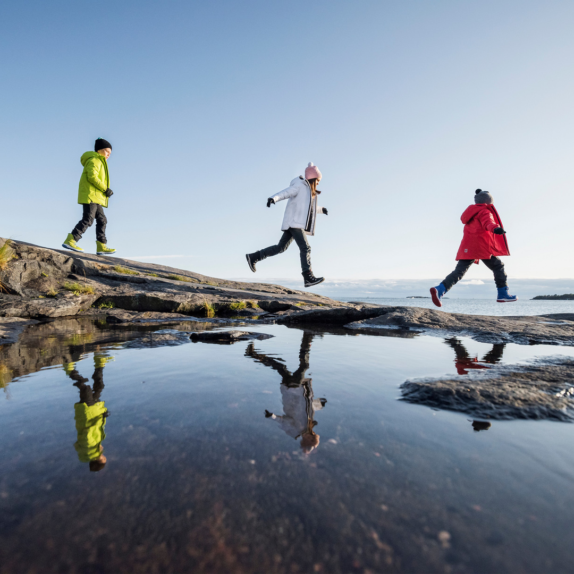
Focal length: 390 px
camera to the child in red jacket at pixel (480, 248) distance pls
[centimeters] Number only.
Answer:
376.1
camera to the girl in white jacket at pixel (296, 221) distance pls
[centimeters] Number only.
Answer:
413.7
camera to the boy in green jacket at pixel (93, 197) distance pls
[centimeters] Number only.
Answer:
452.0
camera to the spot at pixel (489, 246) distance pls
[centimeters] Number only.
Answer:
372.5
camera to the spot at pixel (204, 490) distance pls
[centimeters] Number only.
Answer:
117.6
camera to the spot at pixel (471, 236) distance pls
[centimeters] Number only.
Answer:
382.3
